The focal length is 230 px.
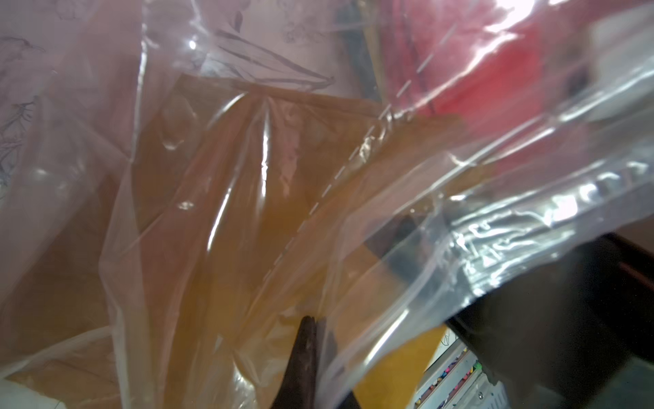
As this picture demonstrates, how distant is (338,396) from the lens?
58mm

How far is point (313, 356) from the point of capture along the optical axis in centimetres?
7.2

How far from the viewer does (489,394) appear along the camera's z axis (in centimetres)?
37.8
